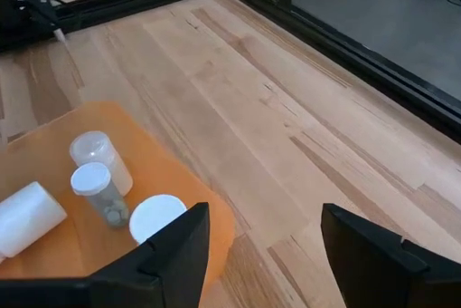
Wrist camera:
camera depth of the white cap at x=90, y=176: 21 centimetres
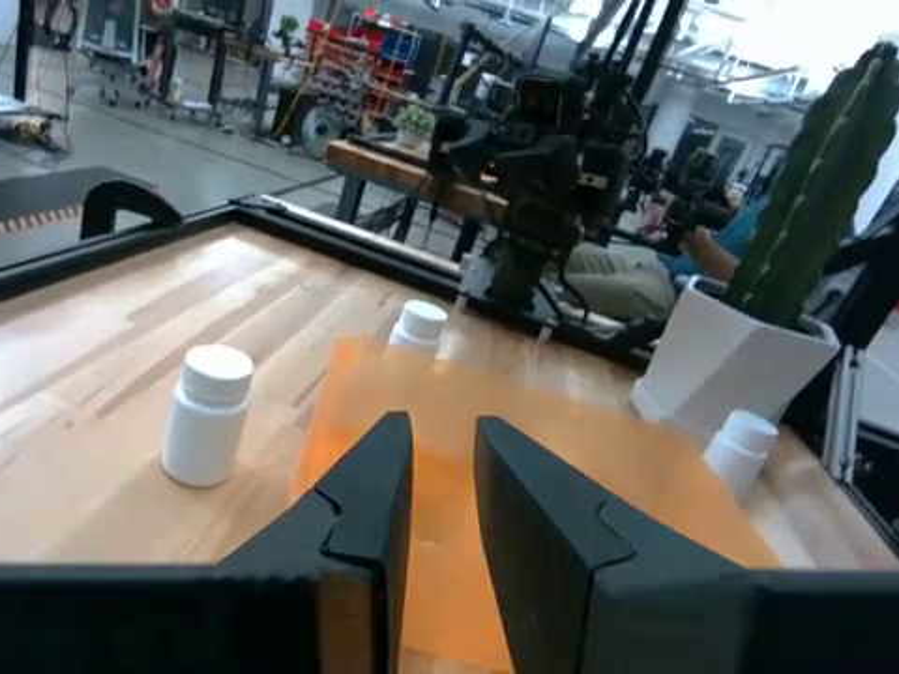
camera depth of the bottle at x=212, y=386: 31 centimetres
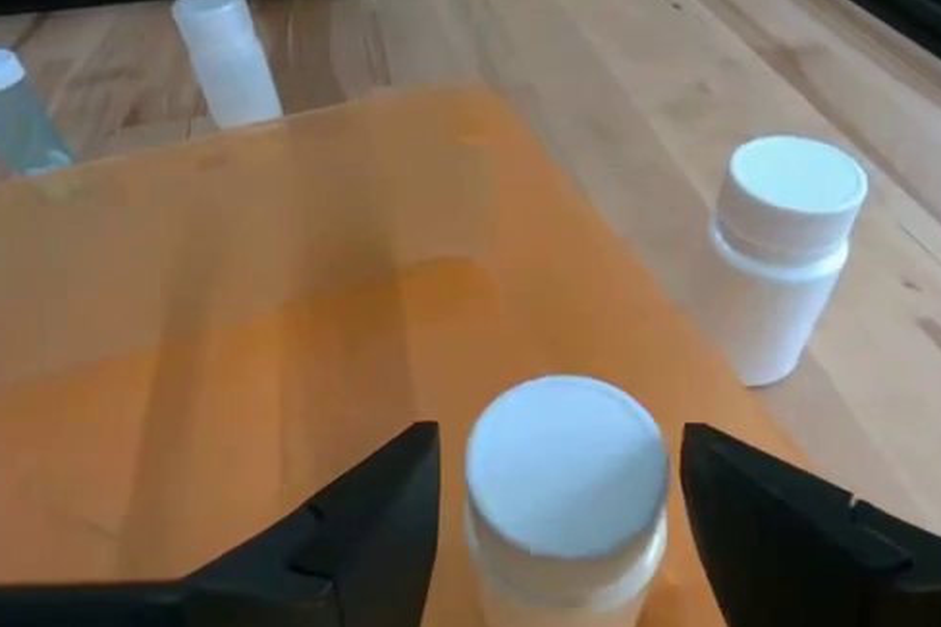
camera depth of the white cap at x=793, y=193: 16 centimetres
